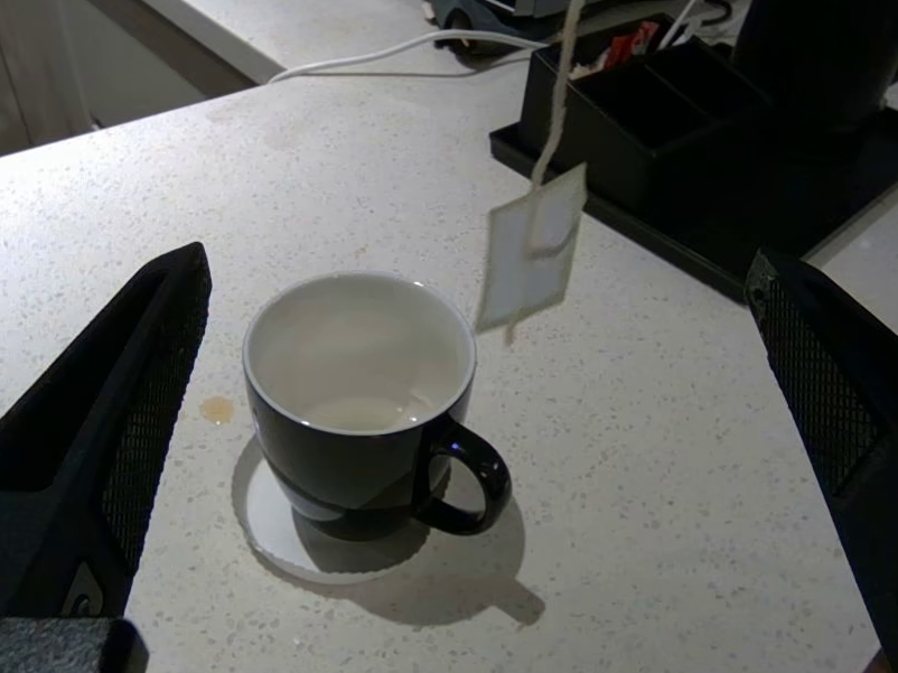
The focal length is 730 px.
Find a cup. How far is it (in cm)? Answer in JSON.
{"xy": [357, 351], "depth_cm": 31.1}
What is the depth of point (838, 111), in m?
0.564
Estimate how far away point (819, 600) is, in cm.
32.8
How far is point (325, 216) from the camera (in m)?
0.510
